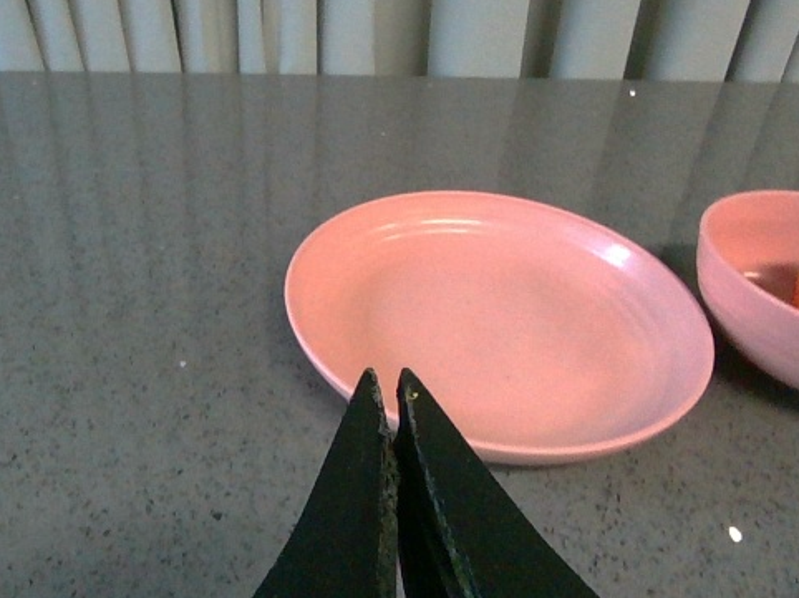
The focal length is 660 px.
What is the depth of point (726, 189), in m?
0.484
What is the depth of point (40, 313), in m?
0.341
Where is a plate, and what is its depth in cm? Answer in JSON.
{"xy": [552, 337], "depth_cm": 32.3}
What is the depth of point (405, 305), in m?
0.342
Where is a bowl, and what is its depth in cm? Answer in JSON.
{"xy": [758, 237], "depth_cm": 34.8}
